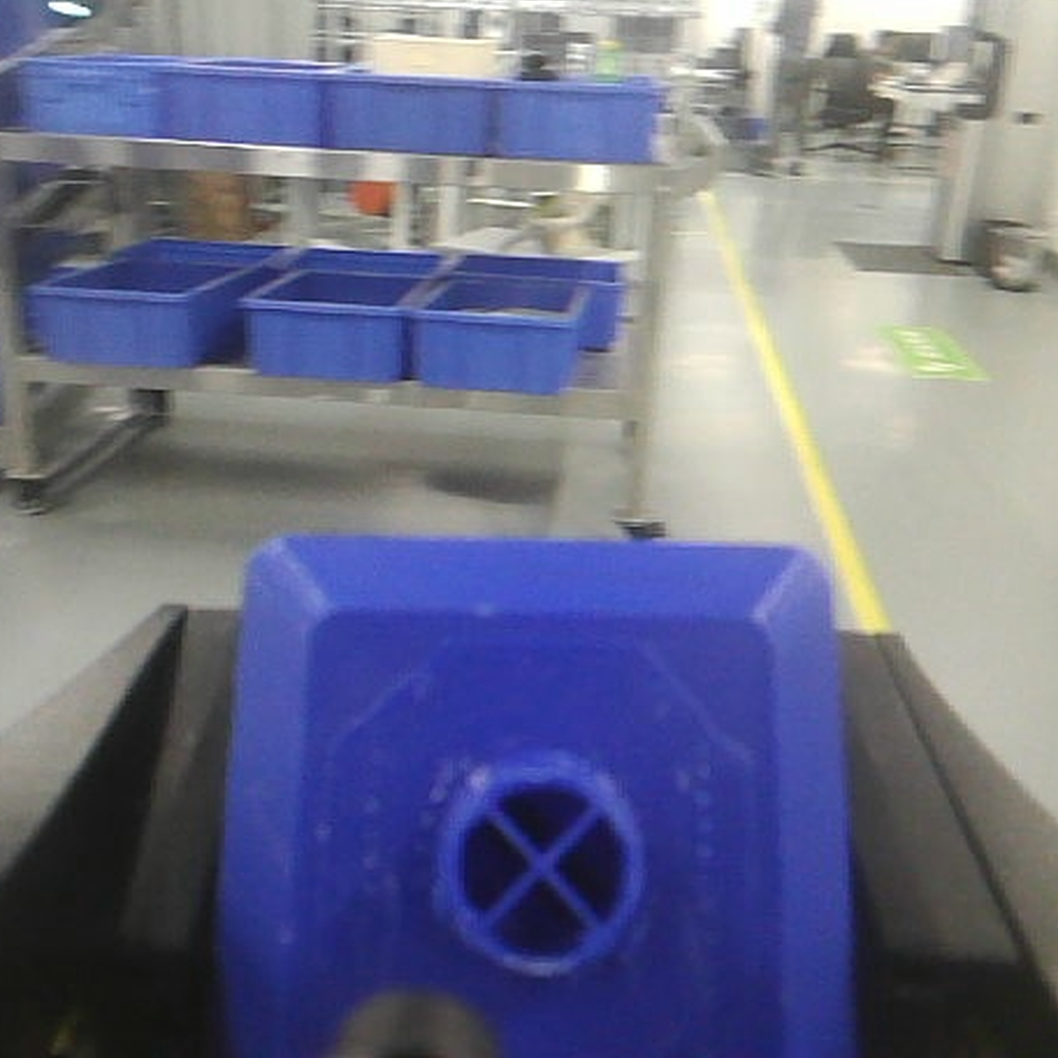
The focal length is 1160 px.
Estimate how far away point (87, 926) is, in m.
0.082
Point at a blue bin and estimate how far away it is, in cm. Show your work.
Location: (539, 790)
Opposite edges: (228, 798), (845, 798)
Span in pixels = 845 - 228 = 617 px
Actual span ≈ 4.4 cm
Depth = focal length · actual span / span in pixels = 1160 · 4.4 / 617 = 8.3 cm
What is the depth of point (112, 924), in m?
0.084
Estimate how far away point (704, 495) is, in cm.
275.1
